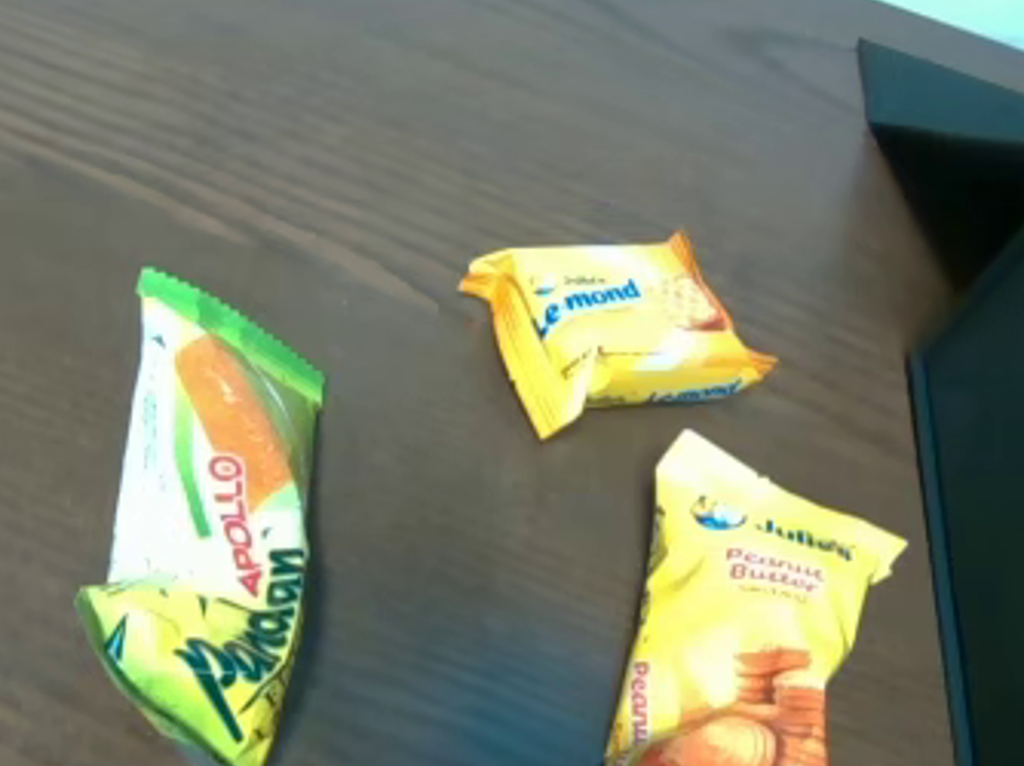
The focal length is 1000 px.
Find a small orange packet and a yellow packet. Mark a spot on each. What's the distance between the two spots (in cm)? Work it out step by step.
Small orange packet: at (617, 329), depth ≈ 28.2 cm
Yellow packet: at (743, 706), depth ≈ 21.1 cm
Offset in the image plane ≈ 9.3 cm
Depth offset = 28.2 − 21.1 = 7.1 cm
Distance = √(offset in the image plane² + depth offset²) = √(9.3² + 7.1²) = 11.7 cm
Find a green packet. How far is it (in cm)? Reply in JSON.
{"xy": [203, 537], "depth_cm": 21.4}
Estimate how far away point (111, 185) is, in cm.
31.1
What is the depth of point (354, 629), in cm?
23.6
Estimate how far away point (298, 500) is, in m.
0.219
